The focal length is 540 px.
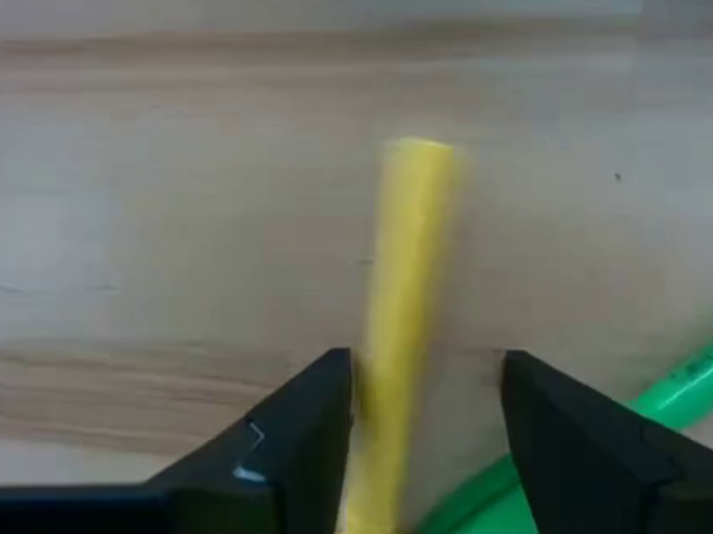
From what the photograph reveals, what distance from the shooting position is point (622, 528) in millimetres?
60

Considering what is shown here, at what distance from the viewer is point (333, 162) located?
10.3 cm

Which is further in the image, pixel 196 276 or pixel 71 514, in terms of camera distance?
pixel 196 276

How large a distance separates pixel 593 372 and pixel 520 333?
19mm

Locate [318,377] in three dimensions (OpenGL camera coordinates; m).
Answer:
(-0.006, -0.019, -0.090)

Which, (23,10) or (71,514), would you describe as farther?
(23,10)

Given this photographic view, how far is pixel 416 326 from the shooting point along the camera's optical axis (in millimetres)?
100

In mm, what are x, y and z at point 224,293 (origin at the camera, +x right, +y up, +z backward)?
(-27, -5, -109)

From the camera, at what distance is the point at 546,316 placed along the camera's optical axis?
0.355 ft

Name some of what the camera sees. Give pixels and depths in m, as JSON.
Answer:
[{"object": "yellow pen", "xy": [399, 291], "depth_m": 0.099}, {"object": "green pen", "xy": [705, 382], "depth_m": 0.098}]

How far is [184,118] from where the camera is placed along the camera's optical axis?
0.334 ft

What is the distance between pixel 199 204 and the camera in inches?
4.15

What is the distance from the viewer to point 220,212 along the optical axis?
106mm

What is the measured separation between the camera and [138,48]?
0.325 feet

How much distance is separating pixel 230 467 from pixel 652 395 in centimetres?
8.2

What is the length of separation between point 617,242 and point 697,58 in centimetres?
3.6

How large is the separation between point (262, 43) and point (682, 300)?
97 mm

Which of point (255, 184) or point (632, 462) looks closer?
point (632, 462)
